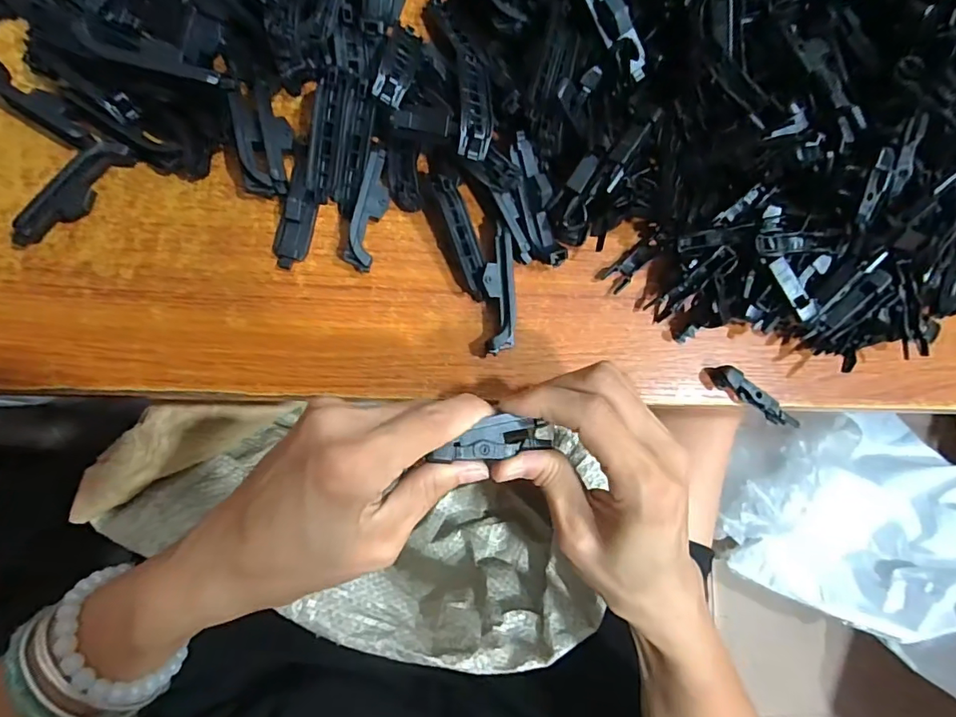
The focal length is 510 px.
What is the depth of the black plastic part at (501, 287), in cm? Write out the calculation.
Opposite edges: (498, 220), (497, 354)
Actual span ≈ 7.6 cm
Span in pixels = sqrt((498 - 497)^2 + (354 - 220)^2) = 134 px
Distance = focal length * actual span / span in pixels = 510 * 7.6 / 134 = 28.9 cm
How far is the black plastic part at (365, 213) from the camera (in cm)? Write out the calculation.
Opposite edges: (385, 150), (353, 266)
Actual span ≈ 6.8 cm
Span in pixels = sqrt((385 - 353)^2 + (266 - 150)^2) = 120 px
Distance = focal length * actual span / span in pixels = 510 * 6.8 / 120 = 28.9 cm
